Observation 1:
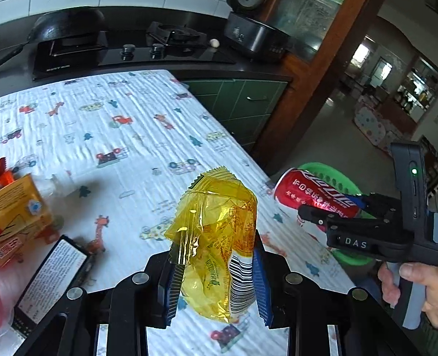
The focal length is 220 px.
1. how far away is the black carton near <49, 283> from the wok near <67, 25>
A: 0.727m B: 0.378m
A
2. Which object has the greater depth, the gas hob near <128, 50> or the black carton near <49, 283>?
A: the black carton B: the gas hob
B
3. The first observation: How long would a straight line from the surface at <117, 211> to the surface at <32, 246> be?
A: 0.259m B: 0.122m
B
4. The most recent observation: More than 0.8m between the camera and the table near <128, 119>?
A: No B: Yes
A
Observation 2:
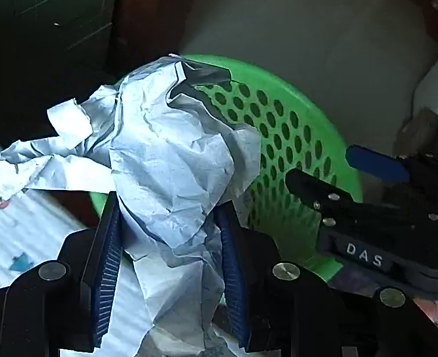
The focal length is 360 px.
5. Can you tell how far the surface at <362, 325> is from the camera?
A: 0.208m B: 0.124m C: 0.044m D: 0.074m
D
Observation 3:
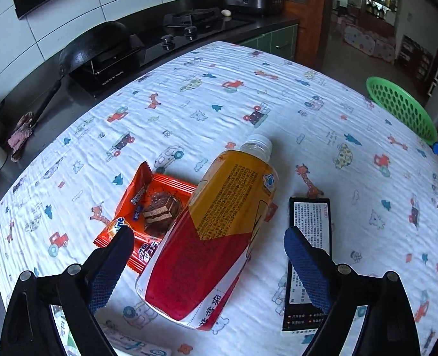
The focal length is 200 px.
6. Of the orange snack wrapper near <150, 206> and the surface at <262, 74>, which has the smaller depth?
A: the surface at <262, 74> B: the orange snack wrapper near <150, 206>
B
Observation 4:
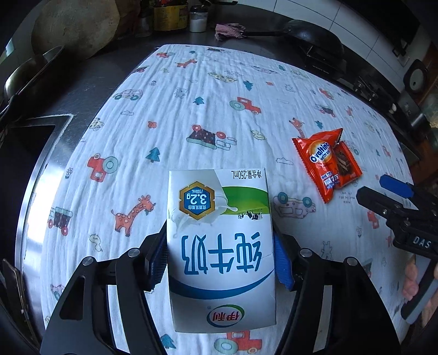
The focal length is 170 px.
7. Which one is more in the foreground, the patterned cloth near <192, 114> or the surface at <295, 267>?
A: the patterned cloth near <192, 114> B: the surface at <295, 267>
B
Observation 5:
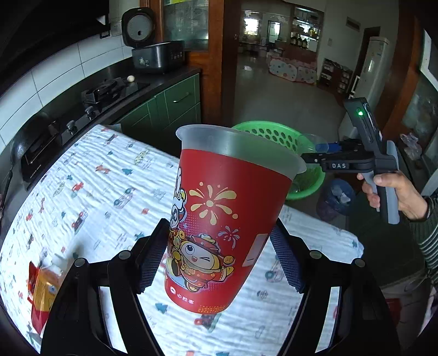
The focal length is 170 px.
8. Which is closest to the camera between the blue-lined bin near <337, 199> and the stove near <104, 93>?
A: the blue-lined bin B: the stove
B
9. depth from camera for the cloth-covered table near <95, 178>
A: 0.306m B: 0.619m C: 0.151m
A
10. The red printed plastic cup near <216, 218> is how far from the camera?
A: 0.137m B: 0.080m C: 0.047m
B
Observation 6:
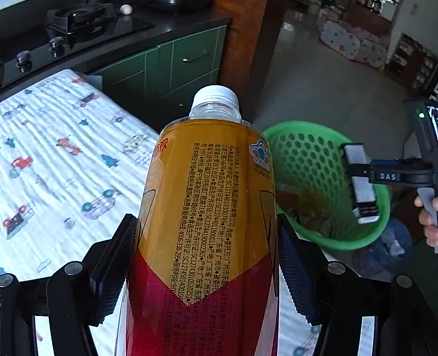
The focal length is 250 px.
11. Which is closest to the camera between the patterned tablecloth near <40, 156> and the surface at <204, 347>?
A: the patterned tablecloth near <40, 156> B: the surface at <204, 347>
B
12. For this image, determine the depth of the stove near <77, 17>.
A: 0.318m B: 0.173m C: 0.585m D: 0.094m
C
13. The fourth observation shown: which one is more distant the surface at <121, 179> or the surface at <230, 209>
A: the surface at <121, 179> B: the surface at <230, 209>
A
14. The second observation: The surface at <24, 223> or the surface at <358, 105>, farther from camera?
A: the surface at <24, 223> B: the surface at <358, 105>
B
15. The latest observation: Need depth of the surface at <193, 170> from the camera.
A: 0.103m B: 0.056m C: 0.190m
A
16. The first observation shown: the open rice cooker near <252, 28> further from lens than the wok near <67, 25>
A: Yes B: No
A
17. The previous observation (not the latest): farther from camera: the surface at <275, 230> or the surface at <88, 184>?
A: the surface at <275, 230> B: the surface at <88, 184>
B
